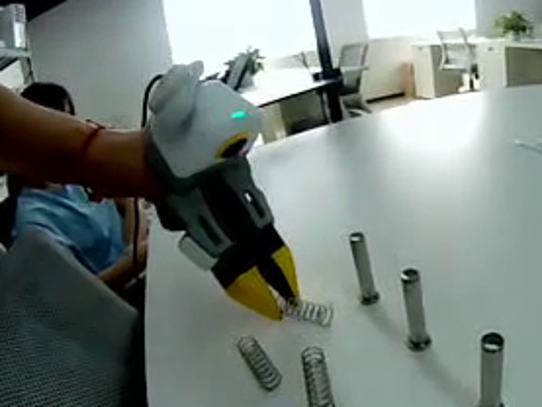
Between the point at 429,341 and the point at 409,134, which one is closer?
the point at 429,341

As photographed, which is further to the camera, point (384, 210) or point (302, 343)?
point (384, 210)

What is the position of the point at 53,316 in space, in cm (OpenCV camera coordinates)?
(-19.8, 8.1, 32.4)

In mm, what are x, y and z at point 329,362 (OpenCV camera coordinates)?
(37, 107, 265)

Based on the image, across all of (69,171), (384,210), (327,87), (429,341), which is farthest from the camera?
(327,87)

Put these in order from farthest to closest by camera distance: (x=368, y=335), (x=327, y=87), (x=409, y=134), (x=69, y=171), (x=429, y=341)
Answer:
(x=327, y=87)
(x=409, y=134)
(x=69, y=171)
(x=368, y=335)
(x=429, y=341)

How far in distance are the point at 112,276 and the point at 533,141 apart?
0.845 meters

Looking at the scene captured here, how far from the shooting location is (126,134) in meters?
0.328

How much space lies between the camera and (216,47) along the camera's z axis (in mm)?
4174

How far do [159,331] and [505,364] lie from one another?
0.975 feet

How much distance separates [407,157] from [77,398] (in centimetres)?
52.8

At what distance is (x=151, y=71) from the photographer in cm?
413.6

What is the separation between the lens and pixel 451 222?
391mm

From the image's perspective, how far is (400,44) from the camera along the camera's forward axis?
4.584 metres

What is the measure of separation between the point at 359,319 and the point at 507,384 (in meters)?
0.124

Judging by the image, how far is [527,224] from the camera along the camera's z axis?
0.350m

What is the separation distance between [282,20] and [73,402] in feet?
14.459

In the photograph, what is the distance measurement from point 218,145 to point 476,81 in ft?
14.829

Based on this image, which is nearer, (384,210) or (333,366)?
(333,366)

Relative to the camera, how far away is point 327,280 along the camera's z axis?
0.357m

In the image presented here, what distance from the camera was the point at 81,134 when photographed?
323mm

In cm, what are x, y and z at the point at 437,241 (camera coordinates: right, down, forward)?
(15.4, 3.4, 36.3)

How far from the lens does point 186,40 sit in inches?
161.74
